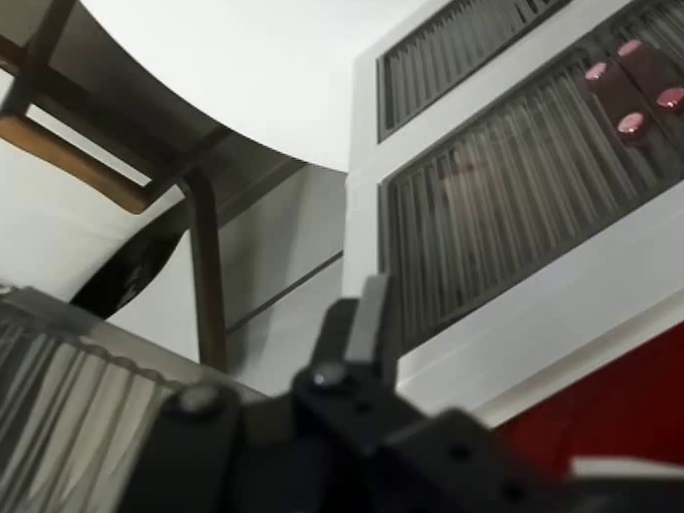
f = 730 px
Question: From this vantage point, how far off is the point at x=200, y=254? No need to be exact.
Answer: 1.47 metres

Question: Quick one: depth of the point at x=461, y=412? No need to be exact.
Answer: 0.10 metres

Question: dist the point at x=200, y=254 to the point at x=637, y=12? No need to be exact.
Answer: 1.10 metres

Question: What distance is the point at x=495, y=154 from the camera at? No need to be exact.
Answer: 0.51 metres

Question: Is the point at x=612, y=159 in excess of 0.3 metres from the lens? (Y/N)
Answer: Y

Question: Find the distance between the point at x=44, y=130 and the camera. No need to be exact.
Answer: 1.22 metres

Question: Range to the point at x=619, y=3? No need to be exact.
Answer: 0.52 metres

